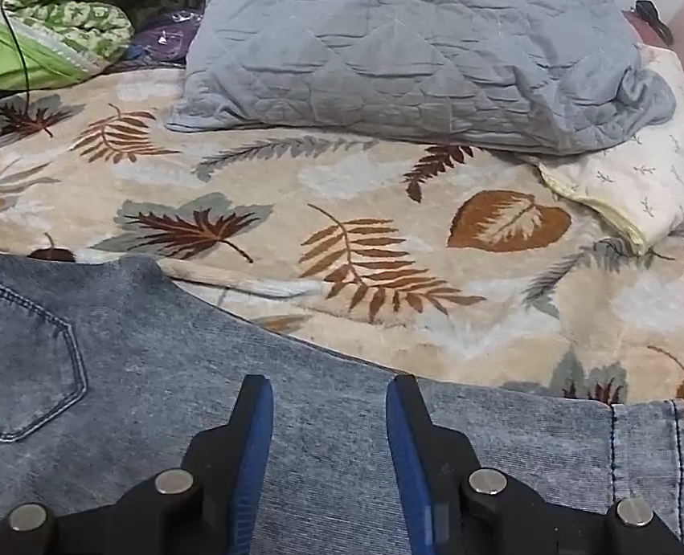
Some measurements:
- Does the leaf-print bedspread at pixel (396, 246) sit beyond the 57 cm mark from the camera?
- No
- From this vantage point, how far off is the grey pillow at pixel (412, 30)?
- Approximately 54.3 cm
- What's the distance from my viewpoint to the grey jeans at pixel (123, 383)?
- Approximately 28.6 cm
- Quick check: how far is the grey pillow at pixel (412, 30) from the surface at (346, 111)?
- Approximately 13.3 cm
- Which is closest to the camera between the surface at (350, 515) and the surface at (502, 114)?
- The surface at (350, 515)
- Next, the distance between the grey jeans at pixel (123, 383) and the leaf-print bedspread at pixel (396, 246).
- Approximately 27.0 cm
